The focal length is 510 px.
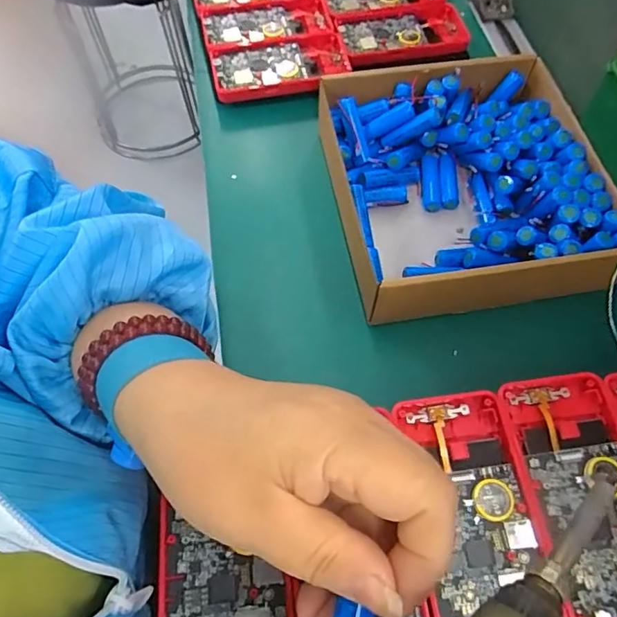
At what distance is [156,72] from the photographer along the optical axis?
160.7cm

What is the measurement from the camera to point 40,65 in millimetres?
1759

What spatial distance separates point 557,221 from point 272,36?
0.313 meters

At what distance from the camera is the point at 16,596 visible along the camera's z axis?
0.619 ft

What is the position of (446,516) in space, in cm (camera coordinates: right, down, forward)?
(4.1, 6.2, 15.0)

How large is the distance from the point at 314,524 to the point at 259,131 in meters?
0.391

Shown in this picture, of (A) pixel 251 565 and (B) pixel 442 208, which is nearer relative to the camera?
(A) pixel 251 565

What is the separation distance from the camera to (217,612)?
0.241 meters

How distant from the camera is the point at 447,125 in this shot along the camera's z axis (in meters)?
0.407

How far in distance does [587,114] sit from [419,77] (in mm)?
132

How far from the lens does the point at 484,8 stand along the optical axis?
0.551m

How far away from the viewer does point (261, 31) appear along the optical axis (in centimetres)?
48.7

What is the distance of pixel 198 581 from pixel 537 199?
0.331 metres

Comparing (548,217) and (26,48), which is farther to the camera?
(26,48)

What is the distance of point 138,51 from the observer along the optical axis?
62.39 inches

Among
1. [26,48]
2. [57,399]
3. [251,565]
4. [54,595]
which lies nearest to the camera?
[54,595]

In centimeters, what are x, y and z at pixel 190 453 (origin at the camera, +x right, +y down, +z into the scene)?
(-3.9, 4.8, 17.0)

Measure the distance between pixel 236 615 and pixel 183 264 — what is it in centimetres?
16.9

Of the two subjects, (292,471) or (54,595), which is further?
(54,595)

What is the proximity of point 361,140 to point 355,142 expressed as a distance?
10mm

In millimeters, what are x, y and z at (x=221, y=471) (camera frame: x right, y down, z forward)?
(-28, 52, 162)

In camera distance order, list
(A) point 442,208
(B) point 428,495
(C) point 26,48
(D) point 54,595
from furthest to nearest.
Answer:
(C) point 26,48 > (A) point 442,208 > (D) point 54,595 > (B) point 428,495

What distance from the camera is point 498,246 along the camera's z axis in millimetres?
361
